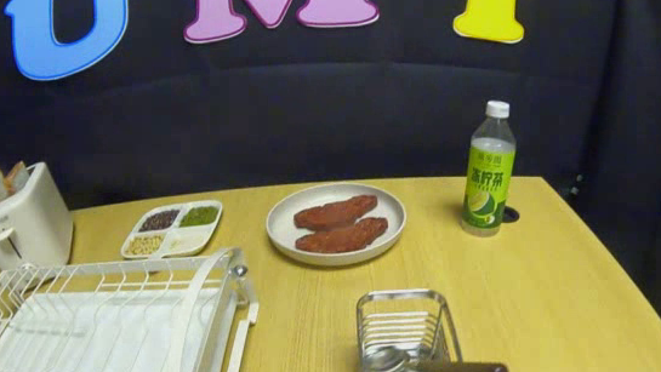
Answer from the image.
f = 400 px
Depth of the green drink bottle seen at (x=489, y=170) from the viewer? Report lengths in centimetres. About 49.7 centimetres.
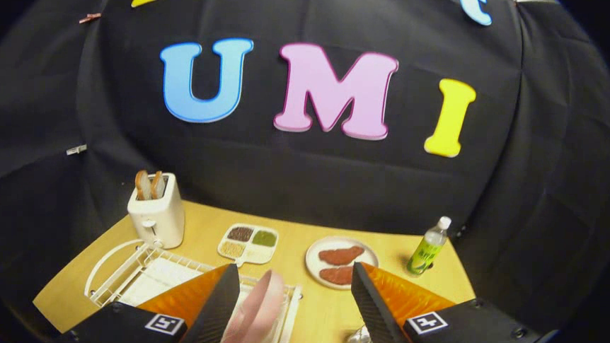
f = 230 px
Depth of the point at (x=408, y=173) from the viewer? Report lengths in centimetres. About 74.8 centimetres.
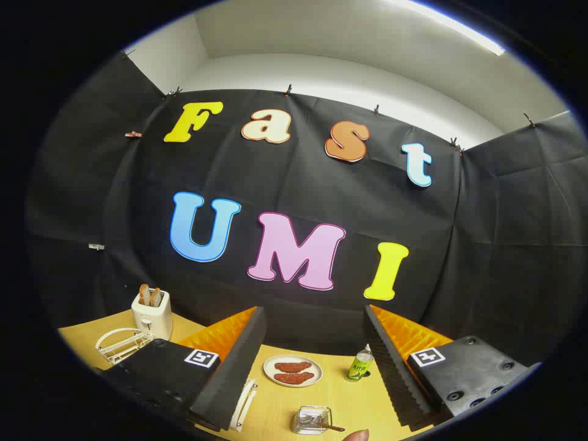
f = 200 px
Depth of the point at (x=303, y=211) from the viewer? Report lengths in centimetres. About 80.7 centimetres.
